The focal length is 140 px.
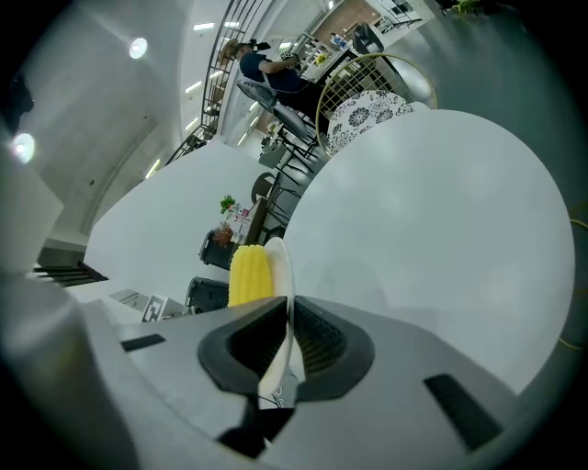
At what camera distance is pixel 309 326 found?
0.080m

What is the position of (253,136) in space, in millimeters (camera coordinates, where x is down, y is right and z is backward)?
(-3761, -1581, -4726)

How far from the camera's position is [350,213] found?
0.775ft

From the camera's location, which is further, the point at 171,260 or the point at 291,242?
the point at 171,260

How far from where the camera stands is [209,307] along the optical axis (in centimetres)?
181.8

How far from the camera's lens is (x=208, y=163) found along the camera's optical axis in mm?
2814

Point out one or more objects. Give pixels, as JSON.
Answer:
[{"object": "corn", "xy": [247, 273]}, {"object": "plate", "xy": [281, 285]}]

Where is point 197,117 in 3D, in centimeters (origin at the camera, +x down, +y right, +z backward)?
(-455.6, -380.2, -395.3)

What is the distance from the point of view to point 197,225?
95.68 inches

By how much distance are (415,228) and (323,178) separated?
0.255 metres

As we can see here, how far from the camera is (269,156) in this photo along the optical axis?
6.113 feet

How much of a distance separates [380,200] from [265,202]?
3.507 feet

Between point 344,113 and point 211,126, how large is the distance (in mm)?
6438

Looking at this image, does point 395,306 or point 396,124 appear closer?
point 395,306

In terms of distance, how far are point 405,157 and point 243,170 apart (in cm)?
360.6

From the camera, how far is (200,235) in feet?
7.958

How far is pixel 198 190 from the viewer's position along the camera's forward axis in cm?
258.4

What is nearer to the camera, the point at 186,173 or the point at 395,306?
the point at 395,306
